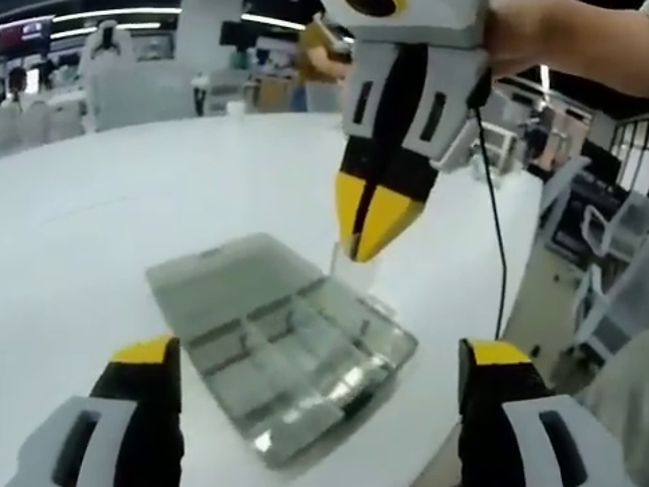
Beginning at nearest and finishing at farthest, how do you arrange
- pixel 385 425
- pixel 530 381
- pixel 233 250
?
pixel 530 381 → pixel 385 425 → pixel 233 250

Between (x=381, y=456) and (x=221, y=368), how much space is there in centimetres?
15.9

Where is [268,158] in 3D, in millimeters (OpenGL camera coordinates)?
(-139, 211, -685)

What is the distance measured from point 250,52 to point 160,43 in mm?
1619

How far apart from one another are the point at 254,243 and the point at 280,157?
0.417 m

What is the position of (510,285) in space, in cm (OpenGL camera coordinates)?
(31.4, -7.6, -40.6)

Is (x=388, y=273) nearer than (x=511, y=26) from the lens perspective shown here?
No

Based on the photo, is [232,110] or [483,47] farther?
[232,110]

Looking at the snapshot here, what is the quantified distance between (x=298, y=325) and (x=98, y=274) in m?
0.257

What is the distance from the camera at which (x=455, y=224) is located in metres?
0.553

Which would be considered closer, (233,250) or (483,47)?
(483,47)

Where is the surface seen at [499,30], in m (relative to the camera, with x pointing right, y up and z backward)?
(0.098, 0.113, -0.100)

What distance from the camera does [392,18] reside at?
96mm

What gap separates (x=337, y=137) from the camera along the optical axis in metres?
1.006

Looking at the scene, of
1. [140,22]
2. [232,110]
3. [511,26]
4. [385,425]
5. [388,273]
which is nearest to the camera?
[511,26]

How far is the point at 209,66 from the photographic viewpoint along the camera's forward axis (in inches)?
135.17

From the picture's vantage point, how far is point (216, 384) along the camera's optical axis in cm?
21.4

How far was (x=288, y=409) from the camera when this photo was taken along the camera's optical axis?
0.209m

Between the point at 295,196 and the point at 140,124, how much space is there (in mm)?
961

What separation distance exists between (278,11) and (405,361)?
16.372ft

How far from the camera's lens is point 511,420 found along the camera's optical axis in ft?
0.176

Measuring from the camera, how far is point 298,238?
0.422 metres

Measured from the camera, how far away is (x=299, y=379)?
23.7cm
